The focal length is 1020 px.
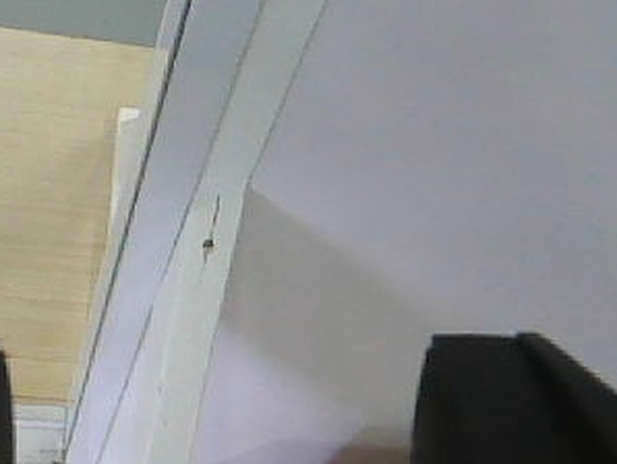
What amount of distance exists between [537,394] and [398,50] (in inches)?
15.82

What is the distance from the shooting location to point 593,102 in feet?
1.792

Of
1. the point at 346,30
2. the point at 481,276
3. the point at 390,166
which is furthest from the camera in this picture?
the point at 481,276

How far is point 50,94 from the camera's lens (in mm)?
1321

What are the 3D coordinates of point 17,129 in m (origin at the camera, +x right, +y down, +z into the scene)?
(-0.371, -0.130, 1.283)

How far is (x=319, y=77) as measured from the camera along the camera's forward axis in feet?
1.685

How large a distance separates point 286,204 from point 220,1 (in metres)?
0.190

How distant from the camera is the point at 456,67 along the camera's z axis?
51.4 cm

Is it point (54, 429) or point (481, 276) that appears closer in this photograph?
point (481, 276)

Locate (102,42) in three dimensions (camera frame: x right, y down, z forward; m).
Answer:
(-0.293, -0.270, 1.433)

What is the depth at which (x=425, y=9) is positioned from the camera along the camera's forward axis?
47.6 centimetres

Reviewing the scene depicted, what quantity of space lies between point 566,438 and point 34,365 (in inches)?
42.76

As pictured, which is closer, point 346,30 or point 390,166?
point 346,30

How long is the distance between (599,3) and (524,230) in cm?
20.0

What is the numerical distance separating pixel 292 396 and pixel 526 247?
267 mm

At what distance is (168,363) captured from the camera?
63.8cm

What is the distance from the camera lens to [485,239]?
658 millimetres

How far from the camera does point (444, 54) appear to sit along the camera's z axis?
50.5 cm

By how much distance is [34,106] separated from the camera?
1.306 m

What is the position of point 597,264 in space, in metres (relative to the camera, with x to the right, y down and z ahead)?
(0.184, 0.019, 0.692)

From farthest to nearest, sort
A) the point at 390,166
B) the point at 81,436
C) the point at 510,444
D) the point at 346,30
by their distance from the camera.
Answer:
the point at 81,436, the point at 390,166, the point at 346,30, the point at 510,444

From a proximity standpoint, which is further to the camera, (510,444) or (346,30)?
(346,30)

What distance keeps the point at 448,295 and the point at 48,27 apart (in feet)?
3.231
